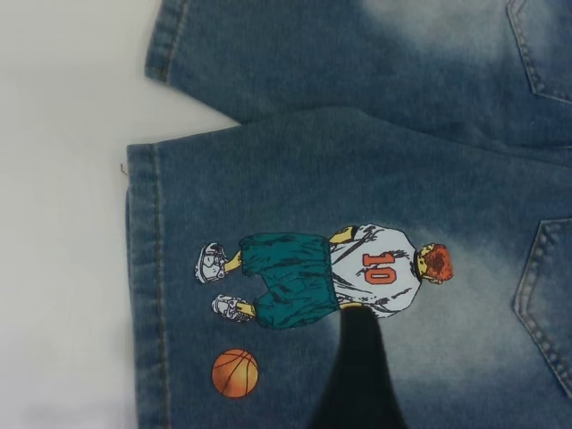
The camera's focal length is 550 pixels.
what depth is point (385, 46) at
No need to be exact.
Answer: 16 inches
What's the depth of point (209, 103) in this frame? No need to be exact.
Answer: 15 inches
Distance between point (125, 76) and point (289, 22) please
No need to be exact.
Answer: 5 inches
